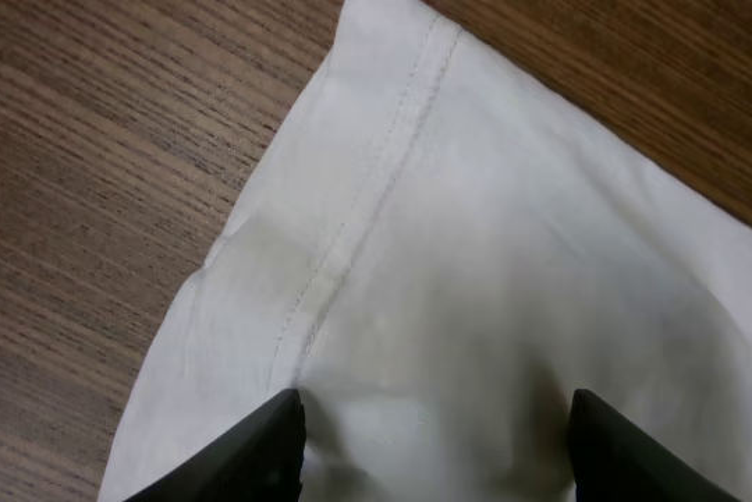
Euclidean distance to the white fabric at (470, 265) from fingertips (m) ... 0.03
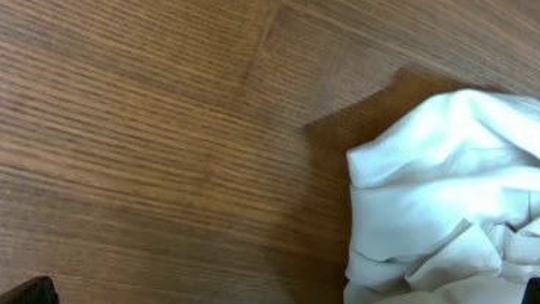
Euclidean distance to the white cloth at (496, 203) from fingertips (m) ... 0.16
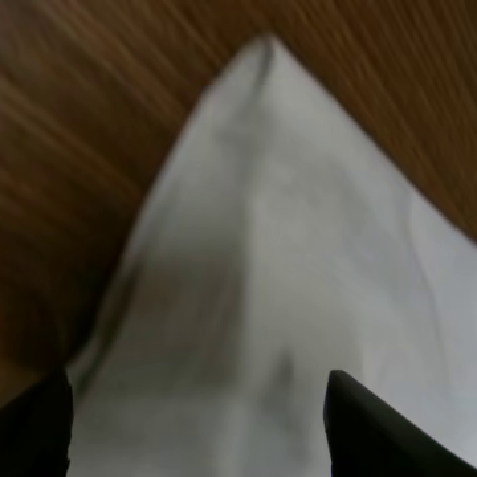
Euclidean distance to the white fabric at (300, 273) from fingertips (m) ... 0.06
